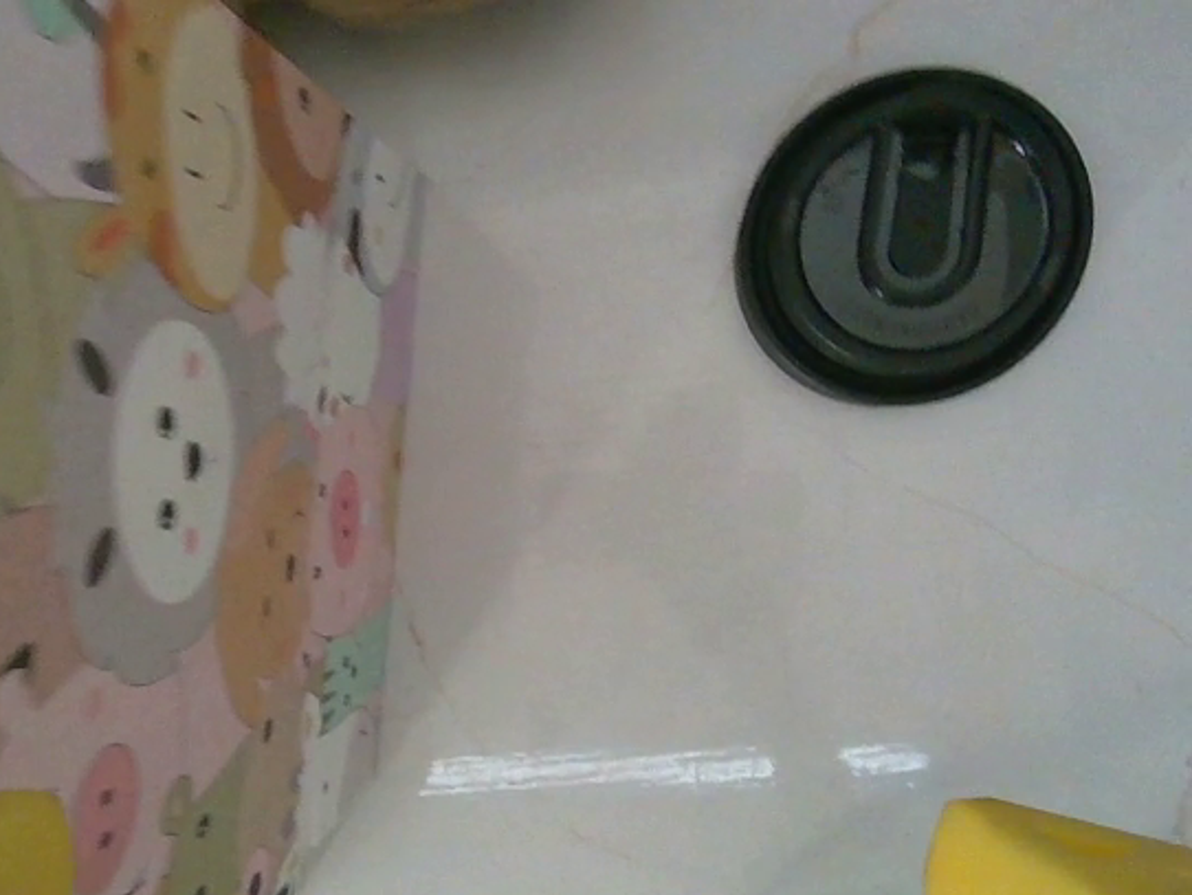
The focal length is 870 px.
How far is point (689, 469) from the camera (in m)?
0.27
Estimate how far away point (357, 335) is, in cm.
24.6
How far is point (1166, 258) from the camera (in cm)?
23.5
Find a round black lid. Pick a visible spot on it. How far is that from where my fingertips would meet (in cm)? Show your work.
Where the fingertips would meet: pixel (498, 836), depth: about 9.4 cm
Round black lid: pixel (913, 247), depth: about 22.2 cm
Ahead = object depth - fingertip depth = 22.2 - 9.4 = 12.8 cm
Right of the fingertips: about 10.9 cm
Down from the fingertips: about -10.6 cm
Straight-line distance = sqrt(ahead^2 + right^2 + down^2) = sqrt(12.8^2 + 10.9^2 + (-10.6)^2) = 19.9 cm
